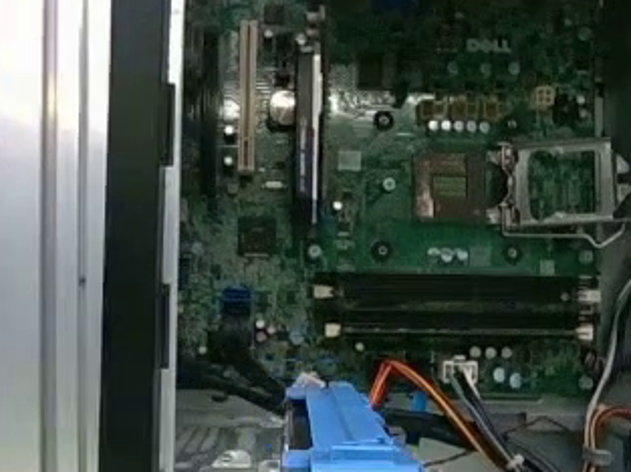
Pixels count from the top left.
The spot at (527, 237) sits 0.46 m from the camera.
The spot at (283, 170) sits 0.46 m from the camera.
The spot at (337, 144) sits 0.46 m from the camera.
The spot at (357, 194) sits 0.46 m from the camera.
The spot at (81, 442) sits 0.46 m from the camera.
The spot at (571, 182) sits 0.47 m from the camera.
